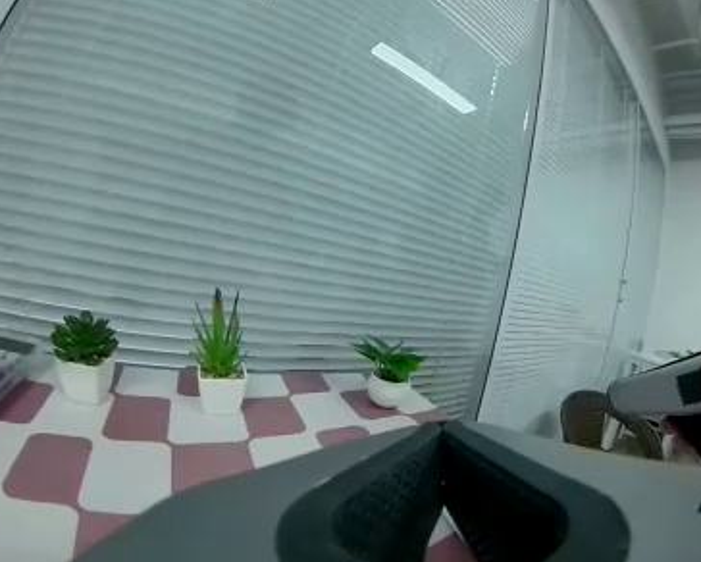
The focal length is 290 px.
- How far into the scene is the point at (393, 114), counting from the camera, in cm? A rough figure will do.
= 49
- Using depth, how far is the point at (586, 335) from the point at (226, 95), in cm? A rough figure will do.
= 140
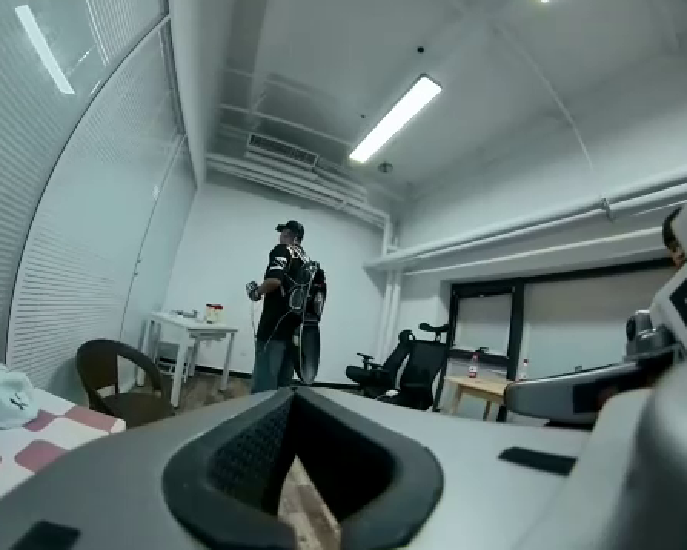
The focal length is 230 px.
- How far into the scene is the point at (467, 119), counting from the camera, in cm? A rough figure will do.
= 213
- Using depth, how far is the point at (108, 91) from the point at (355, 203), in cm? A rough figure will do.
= 298
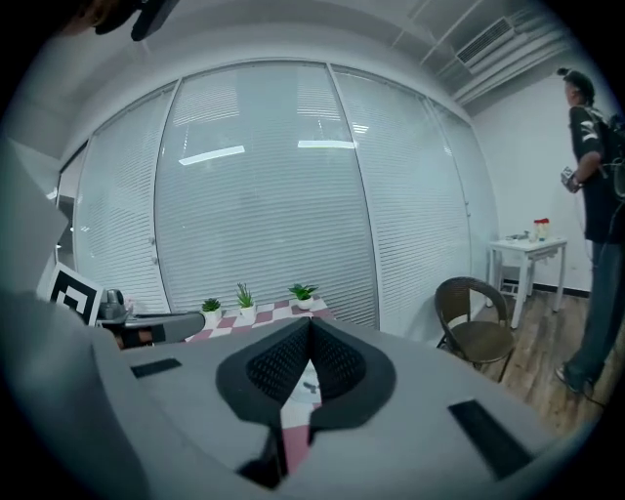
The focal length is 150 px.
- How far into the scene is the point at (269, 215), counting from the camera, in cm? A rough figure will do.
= 64
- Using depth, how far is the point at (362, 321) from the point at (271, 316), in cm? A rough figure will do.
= 51
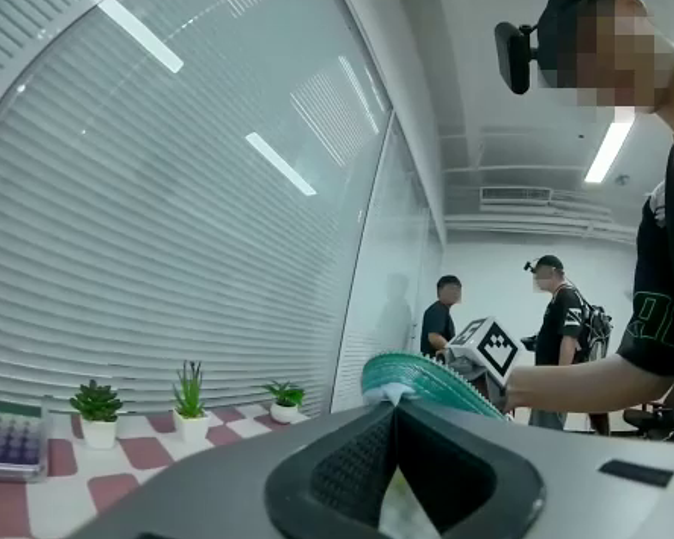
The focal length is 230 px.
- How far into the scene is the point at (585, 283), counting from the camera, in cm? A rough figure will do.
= 185
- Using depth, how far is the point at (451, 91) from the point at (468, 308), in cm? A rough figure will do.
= 252
